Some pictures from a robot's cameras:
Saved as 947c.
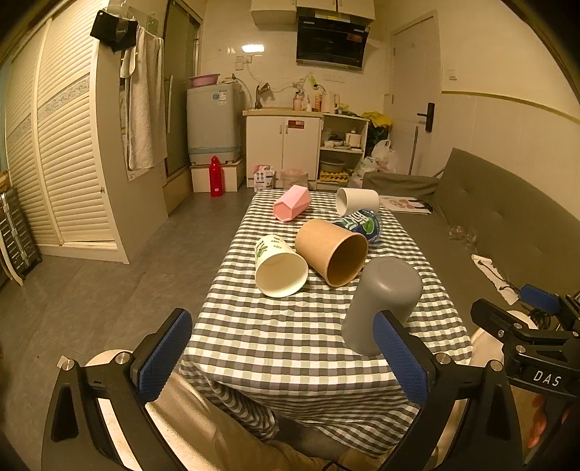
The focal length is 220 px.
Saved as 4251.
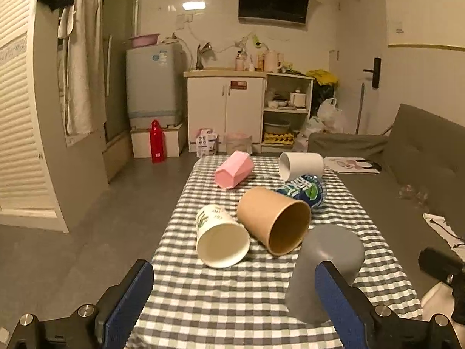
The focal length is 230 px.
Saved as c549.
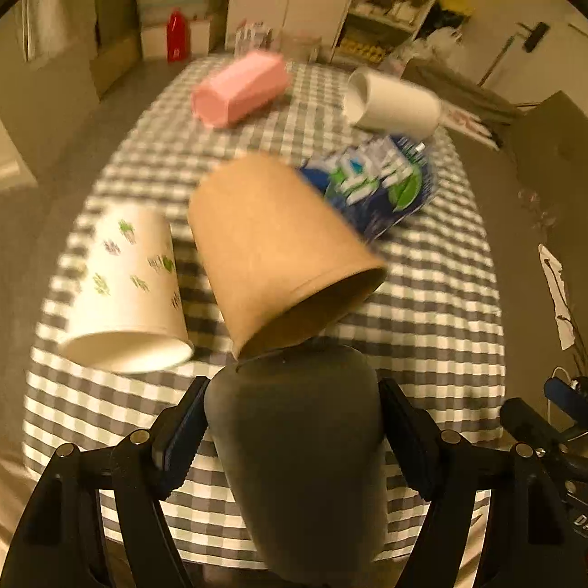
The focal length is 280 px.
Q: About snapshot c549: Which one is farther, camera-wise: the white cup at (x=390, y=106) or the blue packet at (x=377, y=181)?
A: The white cup is farther.
